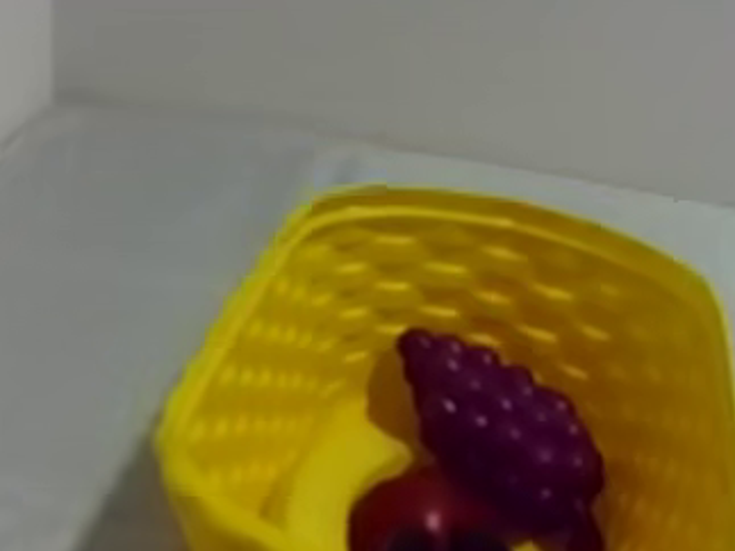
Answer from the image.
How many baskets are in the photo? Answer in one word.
One

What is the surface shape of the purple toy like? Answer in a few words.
Bumpy, with many rounded knobs

Compared to point column 212, row 477, how much farther from the lens is the spot at column 328, row 463? Use meters.
0.082 m

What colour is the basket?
The basket is yellow.

Point column 460, row 149 and point column 574, row 479: distance? Use meters.
0.404 m

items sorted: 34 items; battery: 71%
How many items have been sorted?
34 items have been sorted.

